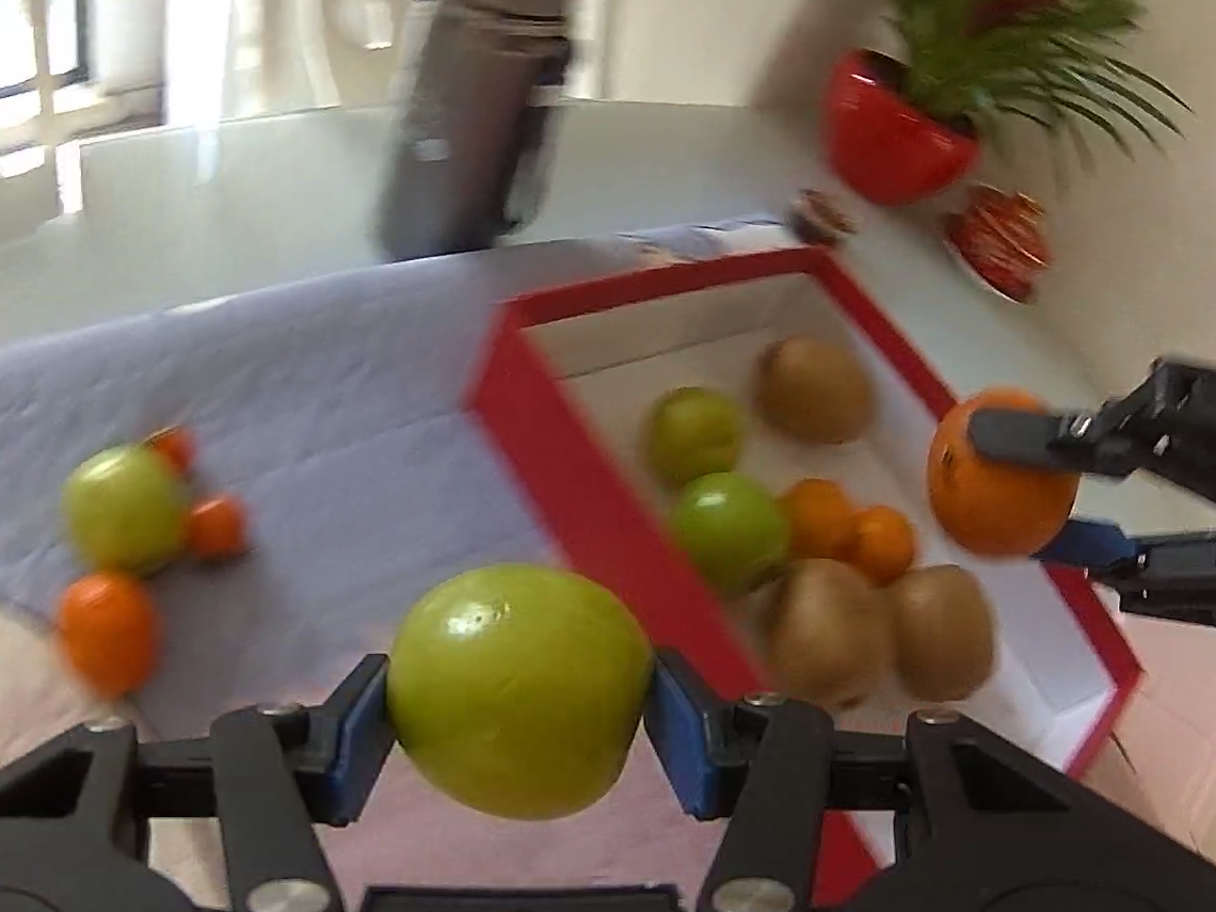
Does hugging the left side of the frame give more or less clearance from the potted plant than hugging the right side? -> more
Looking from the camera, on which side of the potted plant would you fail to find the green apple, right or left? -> right
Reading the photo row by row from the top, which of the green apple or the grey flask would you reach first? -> the grey flask
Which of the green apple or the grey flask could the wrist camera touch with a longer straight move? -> the grey flask
